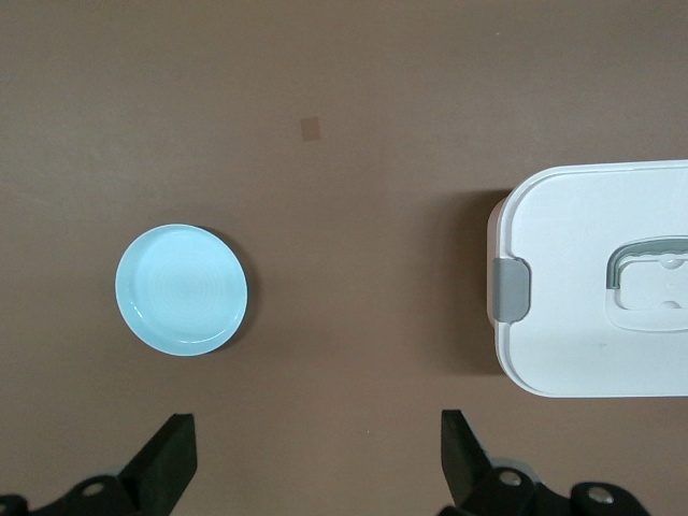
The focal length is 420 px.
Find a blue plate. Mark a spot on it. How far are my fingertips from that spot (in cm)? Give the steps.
Where the fingertips would meet: at (321, 420), depth ≈ 16.4 cm
Blue plate: at (180, 282), depth ≈ 58.5 cm
Forward = object depth - fingertip depth = 58.5 - 16.4 = 42.1 cm
Right of the fingertips ≈ -22.5 cm
Down from the fingertips ≈ -3.5 cm
Straight-line distance = √(forward² + right² + down²) = √(42.1² + (-22.5)² + (-3.5)²) = 47.9 cm
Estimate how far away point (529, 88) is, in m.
0.526
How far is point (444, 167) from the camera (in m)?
0.546
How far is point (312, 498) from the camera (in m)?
0.626
